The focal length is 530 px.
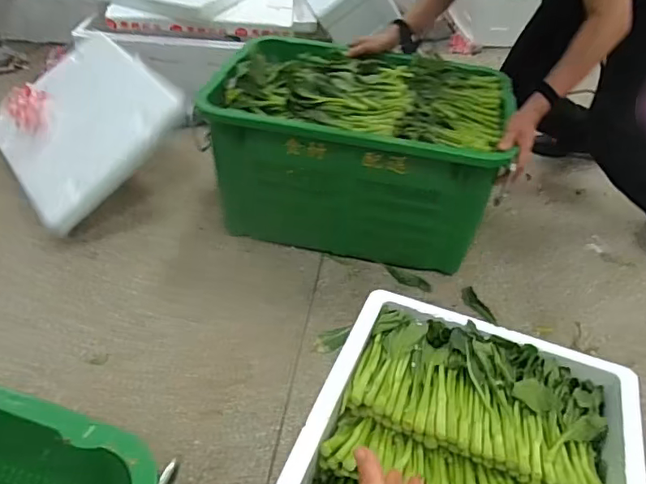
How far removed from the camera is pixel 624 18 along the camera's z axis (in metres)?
0.98

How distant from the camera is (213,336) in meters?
1.10

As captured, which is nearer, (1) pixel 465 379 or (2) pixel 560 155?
(1) pixel 465 379

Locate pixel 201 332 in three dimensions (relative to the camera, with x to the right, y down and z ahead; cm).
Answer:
(-25.0, 18.8, 110.1)

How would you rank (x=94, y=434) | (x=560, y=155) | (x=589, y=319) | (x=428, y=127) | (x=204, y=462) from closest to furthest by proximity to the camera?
(x=94, y=434) < (x=204, y=462) < (x=428, y=127) < (x=589, y=319) < (x=560, y=155)

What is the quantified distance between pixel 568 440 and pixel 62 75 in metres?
1.52

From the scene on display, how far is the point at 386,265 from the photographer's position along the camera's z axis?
129.6cm

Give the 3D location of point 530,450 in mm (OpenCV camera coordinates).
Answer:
(274, 275, 680)

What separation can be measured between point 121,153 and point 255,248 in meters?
0.38

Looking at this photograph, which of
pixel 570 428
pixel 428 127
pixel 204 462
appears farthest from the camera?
pixel 428 127

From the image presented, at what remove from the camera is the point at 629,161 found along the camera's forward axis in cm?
141.2

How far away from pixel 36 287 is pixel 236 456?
1.999 ft

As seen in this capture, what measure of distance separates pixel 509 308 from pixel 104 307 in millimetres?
898

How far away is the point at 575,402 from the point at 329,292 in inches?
22.78

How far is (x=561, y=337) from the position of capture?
114.0cm

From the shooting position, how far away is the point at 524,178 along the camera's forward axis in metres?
1.64

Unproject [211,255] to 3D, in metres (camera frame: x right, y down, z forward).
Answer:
(-0.271, 0.034, 1.302)

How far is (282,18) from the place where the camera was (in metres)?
1.77

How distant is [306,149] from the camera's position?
1.08m

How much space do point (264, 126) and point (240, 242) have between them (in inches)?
14.43

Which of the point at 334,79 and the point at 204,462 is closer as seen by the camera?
the point at 204,462

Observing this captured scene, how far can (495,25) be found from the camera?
2.47 metres

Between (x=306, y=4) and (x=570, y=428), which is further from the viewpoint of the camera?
(x=306, y=4)
